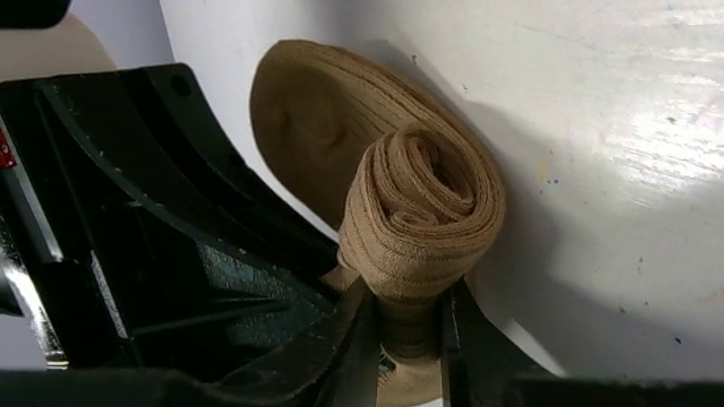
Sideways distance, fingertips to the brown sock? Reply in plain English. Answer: Around 34 mm to the left.
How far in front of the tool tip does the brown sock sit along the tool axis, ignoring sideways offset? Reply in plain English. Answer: Around 59 mm forward.
